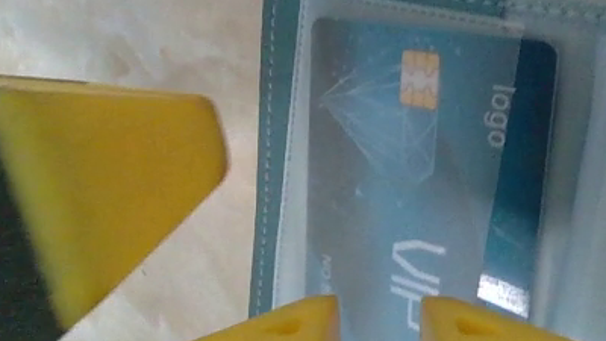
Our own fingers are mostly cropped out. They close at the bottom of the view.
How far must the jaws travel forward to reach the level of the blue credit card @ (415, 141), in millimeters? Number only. 35
